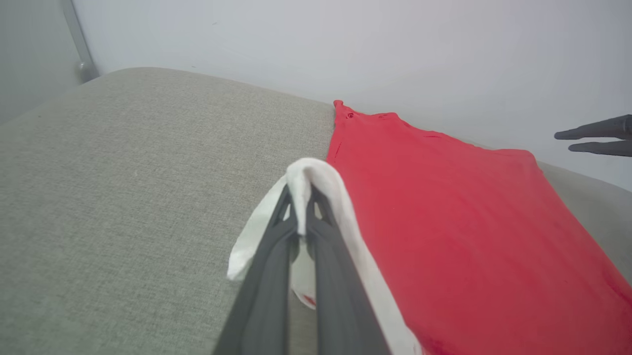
the spot at pixel column 168, row 284 range from camera: 16.1 centimeters.
the smooth pale wall at column 345, row 40 range from camera: 50.7 centimeters.
the spot at pixel column 132, row 33 range from camera: 54.7 centimeters.
the spot at pixel column 145, row 258 range from camera: 16.9 centimeters.
the spot at pixel column 236, row 274 range from camera: 16.8 centimeters.
